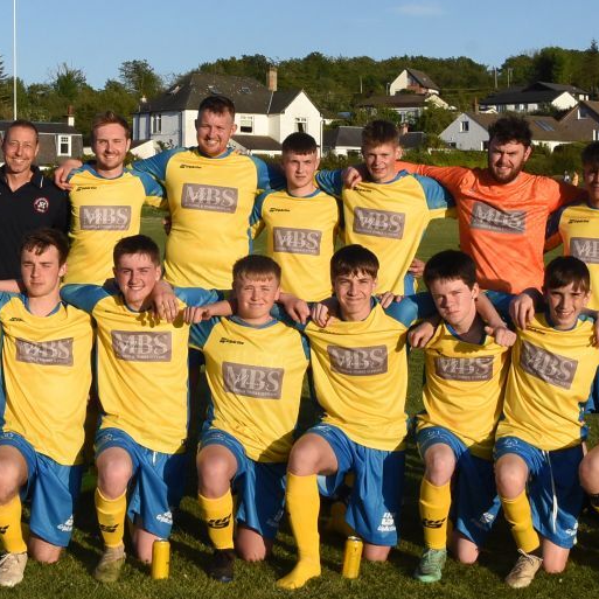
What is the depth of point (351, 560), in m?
4.47
